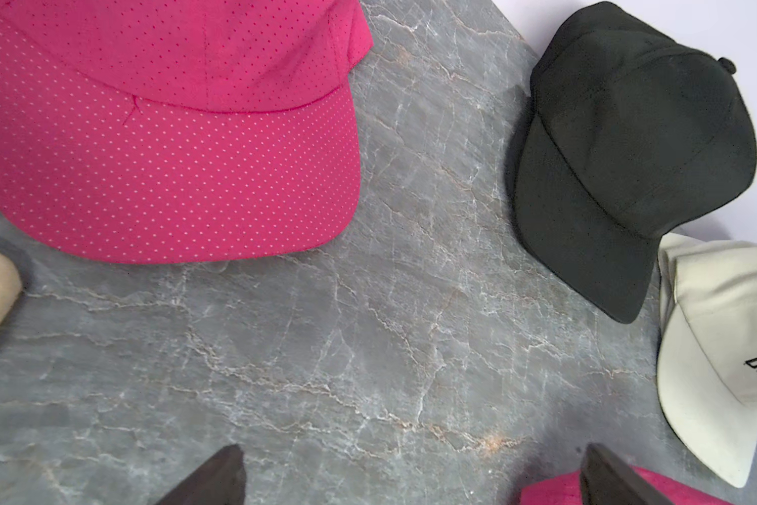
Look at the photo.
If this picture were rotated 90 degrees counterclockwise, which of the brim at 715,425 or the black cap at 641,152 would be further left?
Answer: the black cap
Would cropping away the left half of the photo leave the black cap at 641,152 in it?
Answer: yes
